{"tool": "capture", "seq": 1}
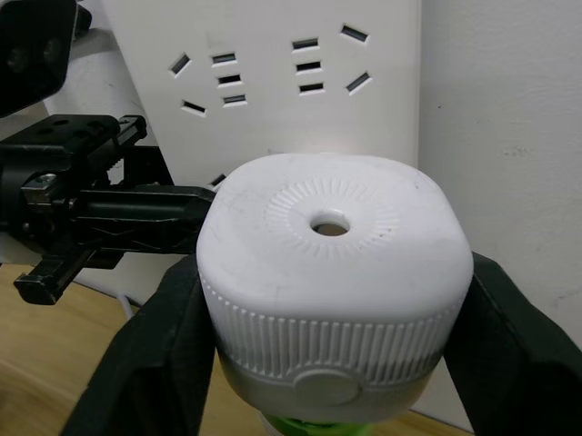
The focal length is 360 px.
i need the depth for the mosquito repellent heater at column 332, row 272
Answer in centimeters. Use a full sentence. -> The range from the camera to the mosquito repellent heater at column 332, row 272 is 6.6 cm.
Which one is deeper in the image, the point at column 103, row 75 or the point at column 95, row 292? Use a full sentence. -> Out of the point at column 95, row 292 and the point at column 103, row 75, the one further from the camera is the point at column 95, row 292.
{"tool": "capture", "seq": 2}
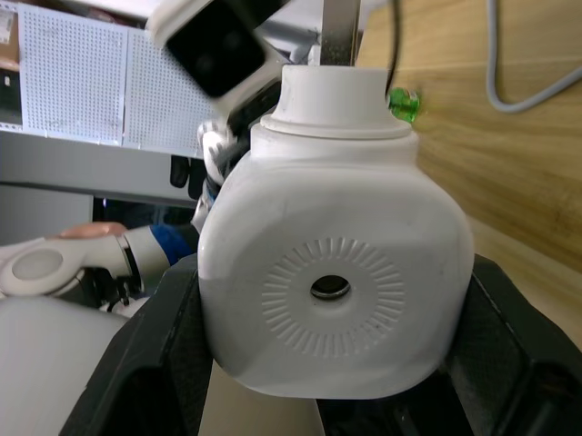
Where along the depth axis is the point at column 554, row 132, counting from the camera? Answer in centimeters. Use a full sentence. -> Along the camera's viewing axis, the point at column 554, row 132 is 25.2 cm out.
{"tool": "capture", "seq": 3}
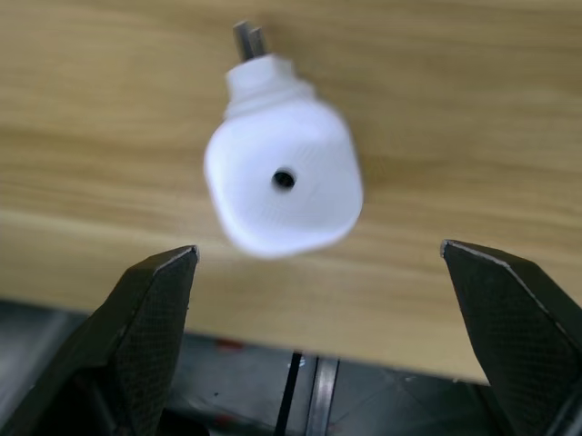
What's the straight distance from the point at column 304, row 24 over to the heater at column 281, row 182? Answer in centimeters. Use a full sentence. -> The distance separating the point at column 304, row 24 and the heater at column 281, row 182 is roughly 6.1 cm.
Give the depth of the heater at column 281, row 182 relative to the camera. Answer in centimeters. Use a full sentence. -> From where the picture was taken, the heater at column 281, row 182 is about 11.8 cm away.
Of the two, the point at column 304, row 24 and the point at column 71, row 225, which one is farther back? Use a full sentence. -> For the point at column 304, row 24 versus the point at column 71, row 225, the deeper object is the point at column 71, row 225.
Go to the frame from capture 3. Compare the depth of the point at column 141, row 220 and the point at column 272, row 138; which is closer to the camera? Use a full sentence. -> Weighing the point at column 141, row 220 against the point at column 272, row 138 for camera distance, the nearer is the point at column 272, row 138.
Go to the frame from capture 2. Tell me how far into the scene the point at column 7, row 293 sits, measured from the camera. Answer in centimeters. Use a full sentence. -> Along the camera's viewing axis, the point at column 7, row 293 is 26.9 cm out.
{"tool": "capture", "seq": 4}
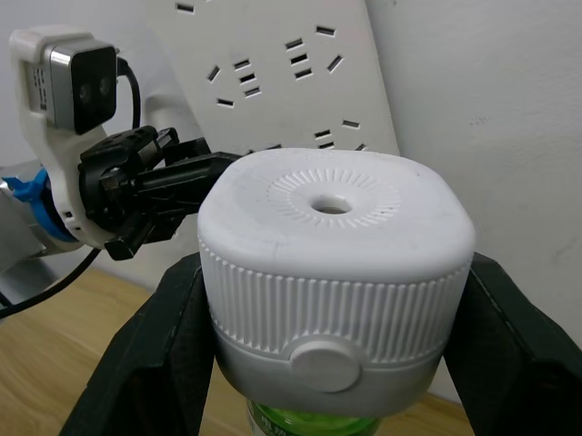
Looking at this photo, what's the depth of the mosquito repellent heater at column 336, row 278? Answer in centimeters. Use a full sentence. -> The mosquito repellent heater at column 336, row 278 has a depth from the camera of 6.0 cm.
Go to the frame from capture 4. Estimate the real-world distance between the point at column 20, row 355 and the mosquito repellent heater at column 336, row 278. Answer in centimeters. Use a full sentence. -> Measured point to point, the point at column 20, row 355 and the mosquito repellent heater at column 336, row 278 are 54.5 cm apart.
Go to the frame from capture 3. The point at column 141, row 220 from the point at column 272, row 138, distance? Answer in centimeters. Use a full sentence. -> distance from the point at column 141, row 220 to the point at column 272, row 138 is roughly 8.4 cm
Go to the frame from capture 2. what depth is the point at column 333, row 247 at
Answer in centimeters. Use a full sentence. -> The point at column 333, row 247 has a depth from the camera of 7.1 cm.
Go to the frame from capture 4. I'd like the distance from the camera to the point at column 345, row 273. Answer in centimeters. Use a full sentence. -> From where the picture was taken, the point at column 345, row 273 is about 6.0 cm away.
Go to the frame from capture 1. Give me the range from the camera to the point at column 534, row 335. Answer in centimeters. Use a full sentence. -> The point at column 534, row 335 sits 6.1 cm from the camera.
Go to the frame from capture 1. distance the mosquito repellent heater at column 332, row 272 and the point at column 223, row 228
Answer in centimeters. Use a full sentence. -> The vector from the mosquito repellent heater at column 332, row 272 to the point at column 223, row 228 has a length of 2.5 cm.
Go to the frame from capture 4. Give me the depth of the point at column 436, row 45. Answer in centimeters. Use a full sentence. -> The estimated depth of the point at column 436, row 45 from the camera is 16.9 cm.
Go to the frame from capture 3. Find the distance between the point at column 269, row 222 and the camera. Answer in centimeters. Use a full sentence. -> The point at column 269, row 222 lies at roughly 12.0 cm from the camera.
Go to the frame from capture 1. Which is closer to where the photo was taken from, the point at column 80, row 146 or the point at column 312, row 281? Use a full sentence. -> Of the point at column 80, row 146 and the point at column 312, row 281, the shallower in depth is the point at column 312, row 281.
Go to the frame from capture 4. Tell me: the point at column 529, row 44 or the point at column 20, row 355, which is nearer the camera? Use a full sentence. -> For the point at column 529, row 44 versus the point at column 20, row 355, closer to the camera is the point at column 529, row 44.
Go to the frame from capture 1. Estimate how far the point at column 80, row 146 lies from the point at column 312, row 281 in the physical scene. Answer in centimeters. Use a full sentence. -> A string stretched from the point at column 312, row 281 to the point at column 80, row 146 would measure 10.8 cm.
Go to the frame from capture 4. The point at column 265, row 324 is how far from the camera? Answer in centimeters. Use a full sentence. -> The depth of the point at column 265, row 324 is 6.6 cm.
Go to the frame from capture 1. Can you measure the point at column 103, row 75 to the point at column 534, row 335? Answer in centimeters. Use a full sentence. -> Going straight from the point at column 103, row 75 to the point at column 534, row 335 covers 24.6 cm.
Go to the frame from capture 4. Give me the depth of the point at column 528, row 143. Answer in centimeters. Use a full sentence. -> The range from the camera to the point at column 528, row 143 is 17.2 cm.
